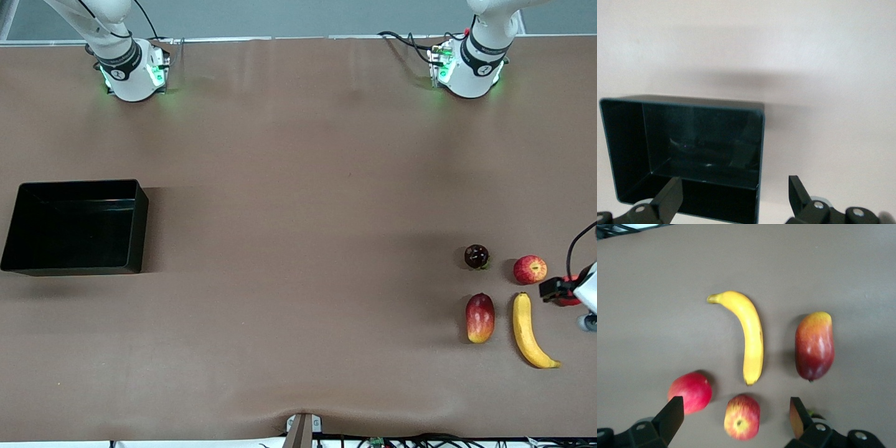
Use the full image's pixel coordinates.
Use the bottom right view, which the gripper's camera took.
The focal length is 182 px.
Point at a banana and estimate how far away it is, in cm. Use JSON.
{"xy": [747, 333], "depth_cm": 32.4}
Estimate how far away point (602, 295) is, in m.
0.390
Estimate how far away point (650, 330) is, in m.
0.385
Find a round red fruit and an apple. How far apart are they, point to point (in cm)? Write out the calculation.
Round red fruit: at (690, 391), depth ≈ 31.6 cm
Apple: at (742, 416), depth ≈ 31.3 cm
Difference across the image ≈ 10.1 cm
Depth difference = 31.6 - 31.3 = 0.3 cm
Distance = sqrt(difference across the image^2 + depth difference^2) = sqrt(10.1^2 + 0.3^2) = 10.1 cm
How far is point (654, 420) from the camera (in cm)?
11.6
